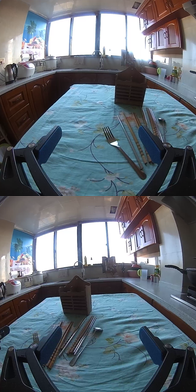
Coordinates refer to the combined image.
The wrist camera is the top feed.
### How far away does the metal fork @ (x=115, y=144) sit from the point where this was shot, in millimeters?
212 mm

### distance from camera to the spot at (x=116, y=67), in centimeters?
178.6 cm

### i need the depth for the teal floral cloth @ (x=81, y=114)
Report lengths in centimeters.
34.1 cm

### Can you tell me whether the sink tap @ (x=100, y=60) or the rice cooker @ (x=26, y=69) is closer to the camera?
the rice cooker

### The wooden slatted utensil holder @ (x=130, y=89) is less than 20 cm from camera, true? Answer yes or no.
no

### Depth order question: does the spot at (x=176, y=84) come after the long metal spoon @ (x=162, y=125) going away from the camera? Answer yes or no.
yes

